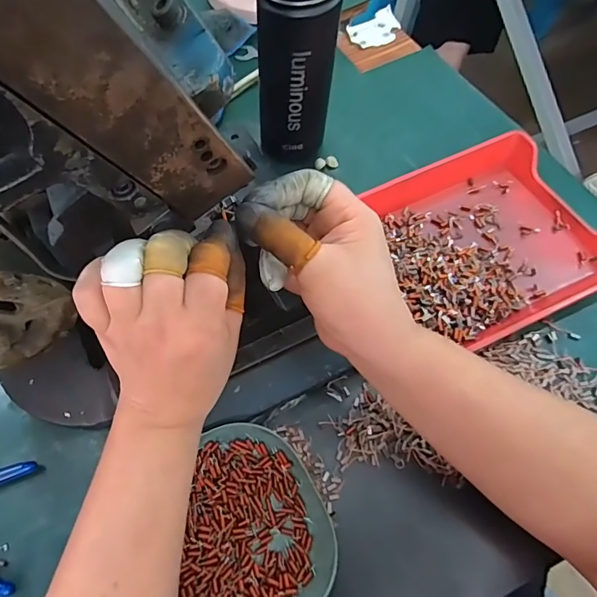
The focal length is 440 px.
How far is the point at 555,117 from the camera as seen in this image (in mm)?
1096

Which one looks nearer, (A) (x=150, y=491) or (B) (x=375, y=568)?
(A) (x=150, y=491)

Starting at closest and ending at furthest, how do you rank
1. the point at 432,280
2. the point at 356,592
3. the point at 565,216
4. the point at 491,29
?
the point at 356,592 < the point at 432,280 < the point at 565,216 < the point at 491,29

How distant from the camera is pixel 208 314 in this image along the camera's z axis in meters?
0.217

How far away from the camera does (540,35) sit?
6.500 ft

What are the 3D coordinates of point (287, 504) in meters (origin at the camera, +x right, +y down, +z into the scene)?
(-0.012, 0.155, 0.343)

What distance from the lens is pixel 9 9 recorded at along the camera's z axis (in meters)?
0.109

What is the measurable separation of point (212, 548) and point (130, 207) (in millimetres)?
255

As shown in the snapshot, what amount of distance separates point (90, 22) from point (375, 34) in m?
0.570

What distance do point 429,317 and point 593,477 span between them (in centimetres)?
14.8

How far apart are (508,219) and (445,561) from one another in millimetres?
313

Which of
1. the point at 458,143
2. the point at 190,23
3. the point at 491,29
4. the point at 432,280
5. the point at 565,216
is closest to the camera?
the point at 190,23

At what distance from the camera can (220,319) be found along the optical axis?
22.4cm

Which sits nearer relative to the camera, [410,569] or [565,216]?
[410,569]

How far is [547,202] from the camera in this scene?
1.575ft

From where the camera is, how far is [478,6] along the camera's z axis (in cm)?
117.8

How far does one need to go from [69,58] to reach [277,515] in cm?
32.4

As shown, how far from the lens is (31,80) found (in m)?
0.127

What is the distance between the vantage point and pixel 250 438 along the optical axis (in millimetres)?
357

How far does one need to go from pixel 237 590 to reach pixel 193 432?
12.9 centimetres

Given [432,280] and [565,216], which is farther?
[565,216]

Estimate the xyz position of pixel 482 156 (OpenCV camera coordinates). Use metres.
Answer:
(0.185, -0.148, 0.490)

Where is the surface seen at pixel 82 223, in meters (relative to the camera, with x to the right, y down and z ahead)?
(-0.117, -0.041, 0.221)
